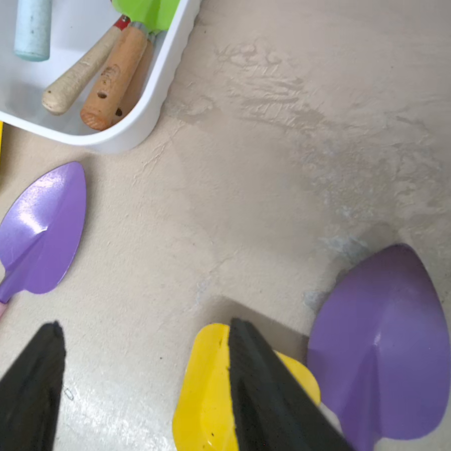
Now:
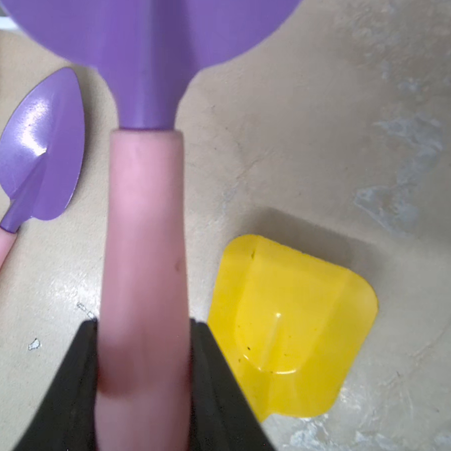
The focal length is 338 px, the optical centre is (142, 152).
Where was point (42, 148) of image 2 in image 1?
[43, 226]
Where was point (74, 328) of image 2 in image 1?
hidden
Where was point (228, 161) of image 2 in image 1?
[203, 257]
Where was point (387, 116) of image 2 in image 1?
[328, 234]
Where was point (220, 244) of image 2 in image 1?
[192, 330]
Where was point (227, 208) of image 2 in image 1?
[201, 298]
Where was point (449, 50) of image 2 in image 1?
[371, 189]
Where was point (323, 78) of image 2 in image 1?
[280, 197]
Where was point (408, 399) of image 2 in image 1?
out of view
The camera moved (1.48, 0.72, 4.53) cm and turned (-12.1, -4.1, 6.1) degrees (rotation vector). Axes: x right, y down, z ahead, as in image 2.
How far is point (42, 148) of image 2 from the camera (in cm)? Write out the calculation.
Match in image 1: (43, 226)
Lens distortion: small, but non-square pixels can throw off triangulation
Estimated depth ≈ 24.8 cm
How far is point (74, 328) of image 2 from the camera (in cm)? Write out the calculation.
Match in image 1: hidden, so can't triangulate
Estimated depth ≈ 23.6 cm
